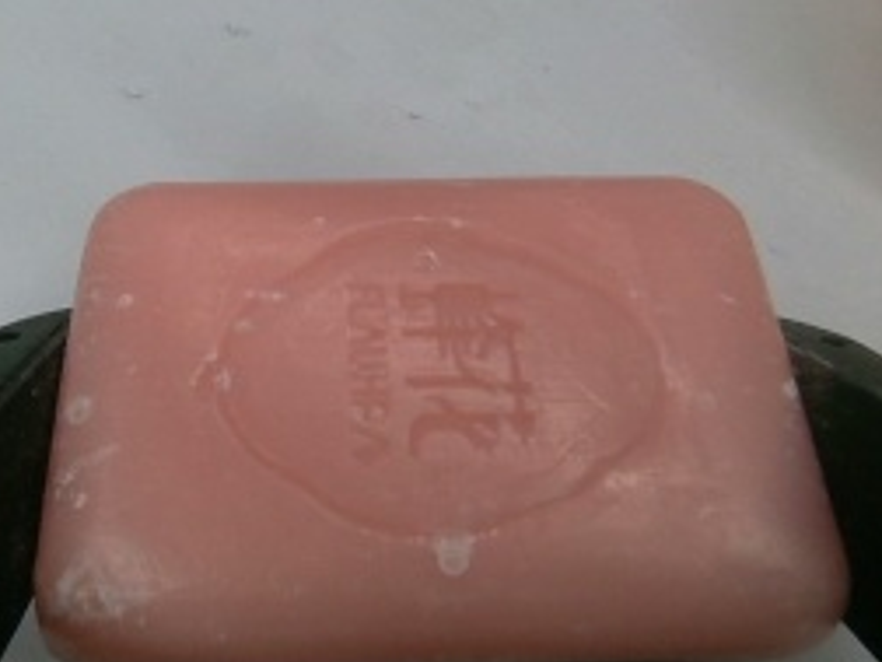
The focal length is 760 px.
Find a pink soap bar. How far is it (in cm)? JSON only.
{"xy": [432, 446], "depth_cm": 6.7}
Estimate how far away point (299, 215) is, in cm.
7.8
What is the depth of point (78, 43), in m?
0.135
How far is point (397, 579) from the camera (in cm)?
6.3
